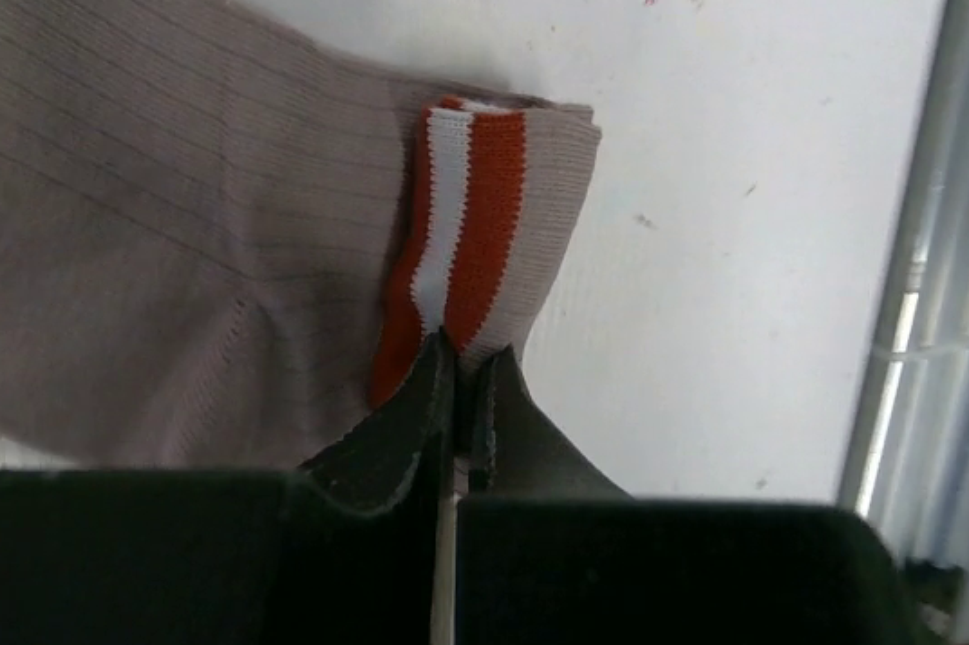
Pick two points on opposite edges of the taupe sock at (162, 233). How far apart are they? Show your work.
Actual span ≈ 8.6 cm
Endpoints: (64, 453), (259, 16)
Span in pixels = √((259 - 64)² + (453 - 16)²) = 479 px
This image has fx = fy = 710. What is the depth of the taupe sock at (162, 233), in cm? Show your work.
Depth = focal length · actual span / span in pixels = 710 · 8.6 / 479 = 12.7 cm
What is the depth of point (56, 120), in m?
0.117
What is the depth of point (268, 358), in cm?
14.1
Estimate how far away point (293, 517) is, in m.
0.037
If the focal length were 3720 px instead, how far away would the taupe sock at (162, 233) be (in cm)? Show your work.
Depth = focal length · actual span / span in pixels = 3720 · 8.6 / 479 = 66.8 cm
